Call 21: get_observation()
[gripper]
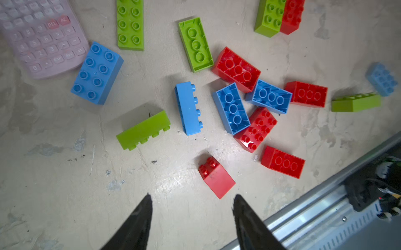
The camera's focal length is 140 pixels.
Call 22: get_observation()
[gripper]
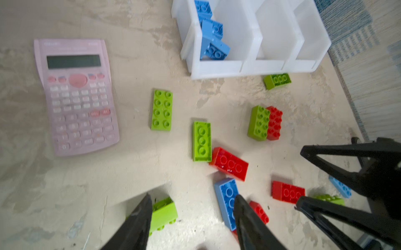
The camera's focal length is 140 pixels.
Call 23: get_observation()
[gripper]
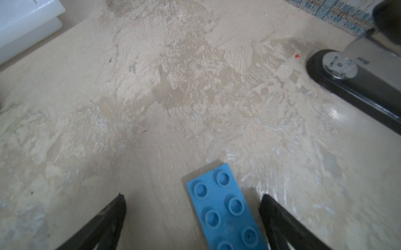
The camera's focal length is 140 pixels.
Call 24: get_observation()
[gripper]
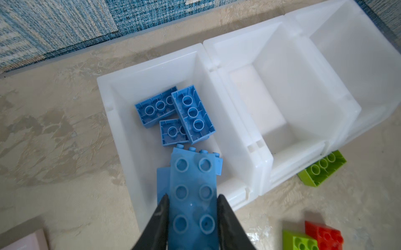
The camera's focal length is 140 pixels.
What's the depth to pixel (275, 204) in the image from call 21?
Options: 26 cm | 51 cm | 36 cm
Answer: 26 cm
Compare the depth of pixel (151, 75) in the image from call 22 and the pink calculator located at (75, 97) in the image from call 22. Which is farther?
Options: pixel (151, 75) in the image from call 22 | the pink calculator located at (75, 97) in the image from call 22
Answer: pixel (151, 75) in the image from call 22
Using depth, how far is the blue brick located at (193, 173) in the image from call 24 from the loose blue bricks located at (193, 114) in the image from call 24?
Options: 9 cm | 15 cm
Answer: 9 cm
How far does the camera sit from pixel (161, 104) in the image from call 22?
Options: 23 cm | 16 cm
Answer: 23 cm
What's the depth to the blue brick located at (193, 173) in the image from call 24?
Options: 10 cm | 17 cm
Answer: 10 cm
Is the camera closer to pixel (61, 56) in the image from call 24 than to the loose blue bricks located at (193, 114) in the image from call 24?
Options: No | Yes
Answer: No
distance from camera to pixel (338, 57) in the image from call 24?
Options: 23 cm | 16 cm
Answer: 23 cm
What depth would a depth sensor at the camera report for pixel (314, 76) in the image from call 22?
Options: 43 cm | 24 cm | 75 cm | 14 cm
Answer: 43 cm
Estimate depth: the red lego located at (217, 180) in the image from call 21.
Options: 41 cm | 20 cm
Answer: 20 cm
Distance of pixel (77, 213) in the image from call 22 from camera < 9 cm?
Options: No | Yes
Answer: No
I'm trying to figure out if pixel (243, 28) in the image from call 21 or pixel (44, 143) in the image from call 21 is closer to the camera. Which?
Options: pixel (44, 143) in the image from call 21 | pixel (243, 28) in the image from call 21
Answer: pixel (44, 143) in the image from call 21
